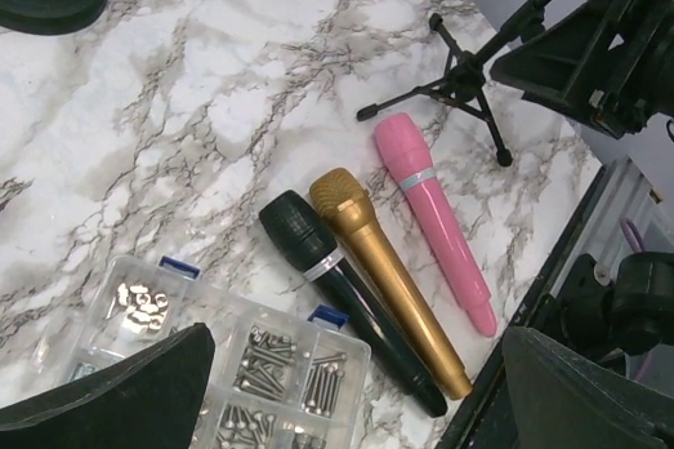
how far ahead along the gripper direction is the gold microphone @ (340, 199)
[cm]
24.2 cm
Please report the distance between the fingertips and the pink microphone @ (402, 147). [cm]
36.1 cm
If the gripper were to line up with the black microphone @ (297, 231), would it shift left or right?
Left
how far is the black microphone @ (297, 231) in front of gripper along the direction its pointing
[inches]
8.0 in
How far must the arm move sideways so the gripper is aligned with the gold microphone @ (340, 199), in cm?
Left: 2.8 cm
